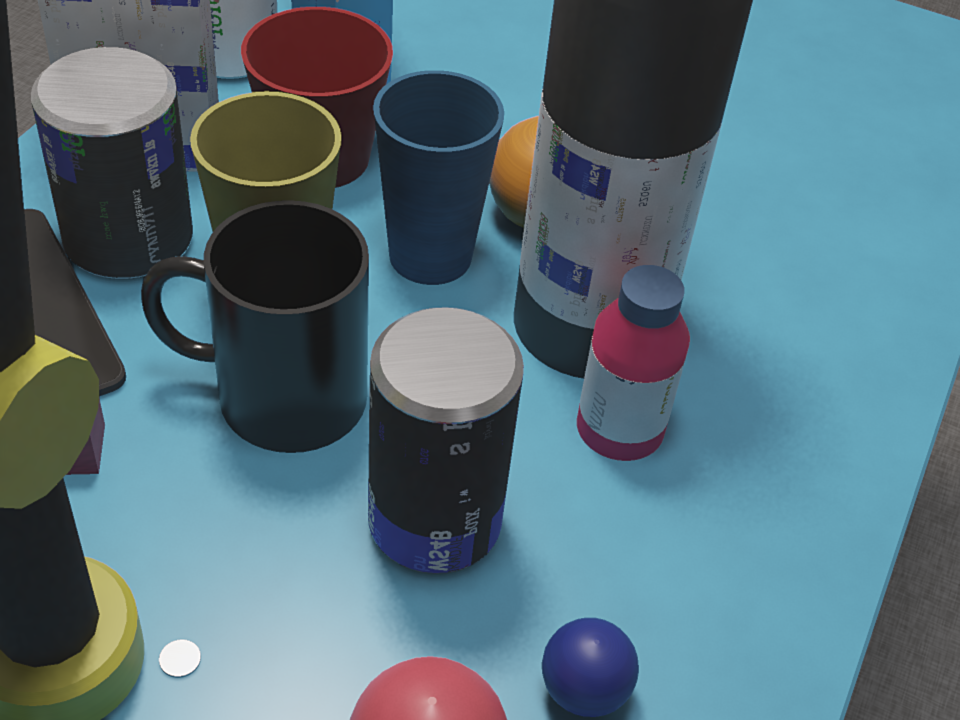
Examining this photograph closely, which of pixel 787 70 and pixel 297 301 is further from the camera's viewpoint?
pixel 787 70

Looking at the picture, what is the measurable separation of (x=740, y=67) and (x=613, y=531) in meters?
0.41

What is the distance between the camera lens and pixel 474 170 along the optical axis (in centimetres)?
70.6

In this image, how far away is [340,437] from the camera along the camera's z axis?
691 mm

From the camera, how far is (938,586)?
1490mm

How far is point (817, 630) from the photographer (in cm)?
63.5

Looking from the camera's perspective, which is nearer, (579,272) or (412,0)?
(579,272)

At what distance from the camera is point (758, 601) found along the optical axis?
0.64 meters

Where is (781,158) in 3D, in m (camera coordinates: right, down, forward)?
(0.197, -0.131, 0.873)

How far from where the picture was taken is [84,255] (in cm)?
74.4

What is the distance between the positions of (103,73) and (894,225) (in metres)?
0.48

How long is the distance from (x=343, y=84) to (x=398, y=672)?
424 mm

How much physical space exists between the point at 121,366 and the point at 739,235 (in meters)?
0.38

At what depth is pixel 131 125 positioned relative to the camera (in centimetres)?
68.1

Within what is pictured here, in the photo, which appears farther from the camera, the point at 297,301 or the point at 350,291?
the point at 297,301

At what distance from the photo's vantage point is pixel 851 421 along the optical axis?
0.72 m

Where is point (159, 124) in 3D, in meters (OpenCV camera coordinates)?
(-0.166, -0.122, 0.693)

